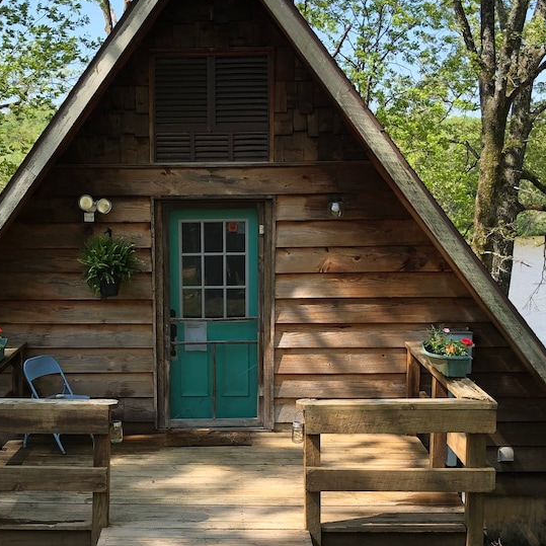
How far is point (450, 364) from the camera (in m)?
6.520
